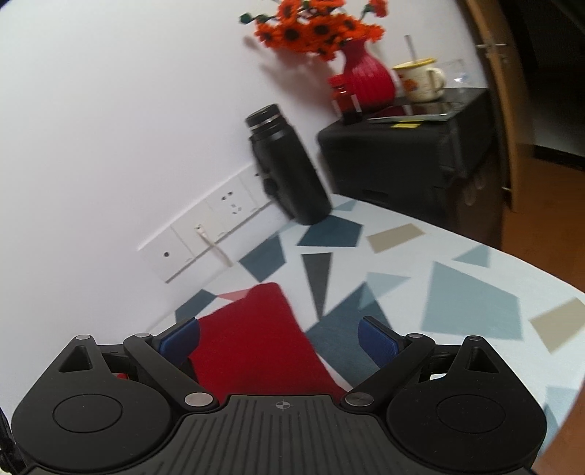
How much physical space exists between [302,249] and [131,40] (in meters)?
0.542

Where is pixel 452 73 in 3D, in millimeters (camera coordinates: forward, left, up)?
(412, -383, 397)

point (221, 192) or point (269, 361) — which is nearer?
point (269, 361)

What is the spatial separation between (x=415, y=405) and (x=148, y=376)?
0.230ft

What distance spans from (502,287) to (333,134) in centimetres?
40.5

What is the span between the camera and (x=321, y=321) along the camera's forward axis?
0.357m

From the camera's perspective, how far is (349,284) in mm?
382

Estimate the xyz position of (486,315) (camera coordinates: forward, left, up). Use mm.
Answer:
(234, -230, -68)

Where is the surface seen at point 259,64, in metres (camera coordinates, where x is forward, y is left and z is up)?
(0.472, 0.040, 0.395)

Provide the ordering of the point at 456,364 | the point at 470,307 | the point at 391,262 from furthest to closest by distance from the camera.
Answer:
the point at 391,262 → the point at 470,307 → the point at 456,364

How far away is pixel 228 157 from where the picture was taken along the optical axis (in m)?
0.515

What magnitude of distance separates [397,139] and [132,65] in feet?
1.615

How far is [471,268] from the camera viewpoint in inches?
11.29

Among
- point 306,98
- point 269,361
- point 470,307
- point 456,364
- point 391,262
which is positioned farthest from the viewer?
point 306,98

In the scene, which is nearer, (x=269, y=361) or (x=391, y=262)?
(x=269, y=361)

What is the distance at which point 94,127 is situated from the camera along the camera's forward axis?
384 millimetres

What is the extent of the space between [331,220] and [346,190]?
0.099 metres

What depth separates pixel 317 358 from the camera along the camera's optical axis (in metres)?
0.292

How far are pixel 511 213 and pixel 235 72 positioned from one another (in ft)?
4.848

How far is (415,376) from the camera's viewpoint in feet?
0.227

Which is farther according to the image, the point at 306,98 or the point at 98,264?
the point at 306,98

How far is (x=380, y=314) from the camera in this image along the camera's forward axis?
1.040 ft

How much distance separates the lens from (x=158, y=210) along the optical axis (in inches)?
19.29
